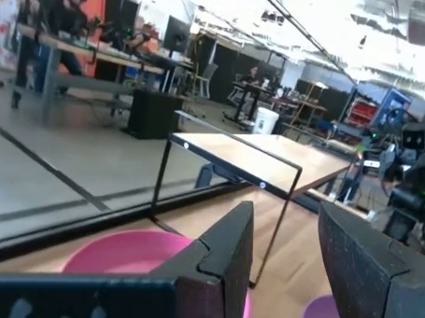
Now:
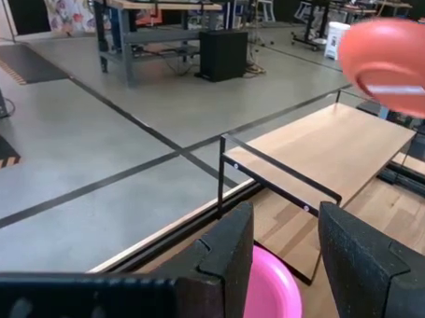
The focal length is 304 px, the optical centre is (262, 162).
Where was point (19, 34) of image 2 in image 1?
out of view
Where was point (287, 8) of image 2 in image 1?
[222, 88]
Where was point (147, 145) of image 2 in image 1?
[50, 189]
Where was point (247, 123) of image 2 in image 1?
[171, 182]
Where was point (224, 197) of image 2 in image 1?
[160, 197]
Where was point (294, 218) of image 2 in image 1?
hidden
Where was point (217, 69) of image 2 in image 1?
[145, 128]
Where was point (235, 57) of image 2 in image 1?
[167, 119]
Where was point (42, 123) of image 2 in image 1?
out of view
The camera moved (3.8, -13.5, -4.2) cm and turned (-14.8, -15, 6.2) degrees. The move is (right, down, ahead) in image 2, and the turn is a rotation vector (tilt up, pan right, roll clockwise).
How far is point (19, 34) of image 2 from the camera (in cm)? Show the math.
Same point in image 1: out of view, so can't triangulate
Depth by eye ≈ 419.0 cm
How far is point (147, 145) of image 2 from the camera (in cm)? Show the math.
Same point in image 1: (50, 189)
Lens distortion: small
With the camera's turn undone = (50, 189) rotated by (14.8, 15, -6.2) degrees = (151, 127)
Parallax in y = 127 − 145 = -18 px
Pixels from centre = 127 − 162 = -35 px
Depth = (focal length × move down − pixels from centre × move ahead) ÷ parallax = (304 × (-13.5) − (-35) × (-4.2)) ÷ (-18) = (-4104 − 147) ÷ (-18) = -4251 ÷ (-18) = 236.2 cm
